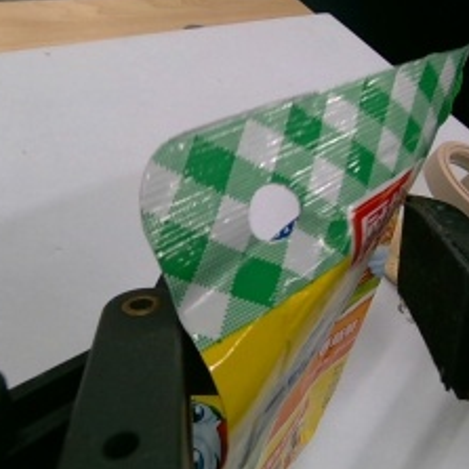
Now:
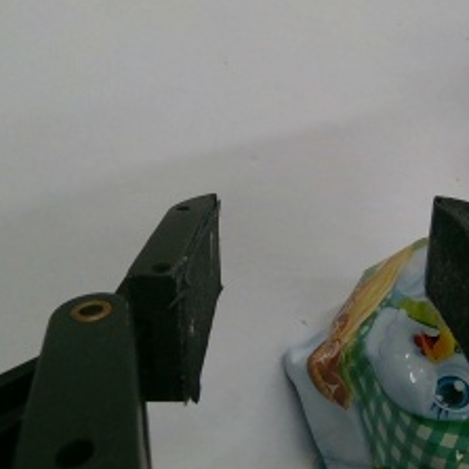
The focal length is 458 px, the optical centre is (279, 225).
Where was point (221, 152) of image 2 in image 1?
[18, 250]
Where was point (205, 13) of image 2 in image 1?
out of view
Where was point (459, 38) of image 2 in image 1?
[282, 86]
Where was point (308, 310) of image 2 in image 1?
hidden
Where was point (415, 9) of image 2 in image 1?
[236, 64]
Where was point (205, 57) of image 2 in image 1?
out of view
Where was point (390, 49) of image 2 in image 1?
[210, 107]
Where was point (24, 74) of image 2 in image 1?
out of view
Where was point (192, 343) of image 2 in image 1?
on the gripper
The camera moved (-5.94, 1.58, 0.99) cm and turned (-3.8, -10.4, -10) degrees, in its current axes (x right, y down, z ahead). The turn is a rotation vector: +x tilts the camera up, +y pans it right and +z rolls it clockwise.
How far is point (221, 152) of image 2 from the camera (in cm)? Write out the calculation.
Same point in image 1: (18, 250)
Lens distortion: small
Without the rotation = (18, 250) rotated by (3.8, 10.4, 10) degrees = (120, 184)
Disparity in x = 120 − 221 = -101 px
Pixels from centre = 120 − 279 = -159 px
Depth = (focal length × move right − pixels from centre × move ahead) / disparity = (458 × (-5.94) − (-159) × 0.99) / (-101) = (-2720.52 − (-157.41)) / (-101) = -2563.11 / (-101) = 25.4 cm
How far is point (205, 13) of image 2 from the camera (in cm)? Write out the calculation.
Same point in image 1: out of view, so can't triangulate
Depth by eye ≈ 30.4 cm
